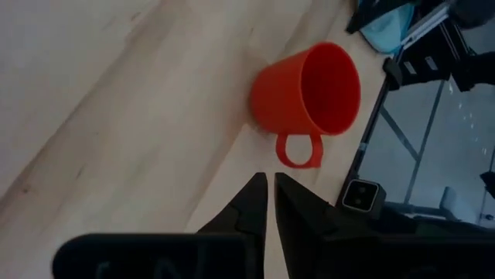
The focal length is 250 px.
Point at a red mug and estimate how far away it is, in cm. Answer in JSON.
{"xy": [317, 105], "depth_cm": 28.9}
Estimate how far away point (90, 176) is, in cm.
20.9
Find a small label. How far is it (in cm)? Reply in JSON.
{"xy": [431, 64], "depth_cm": 57.8}
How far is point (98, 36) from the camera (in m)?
0.211
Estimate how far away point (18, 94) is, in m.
0.184
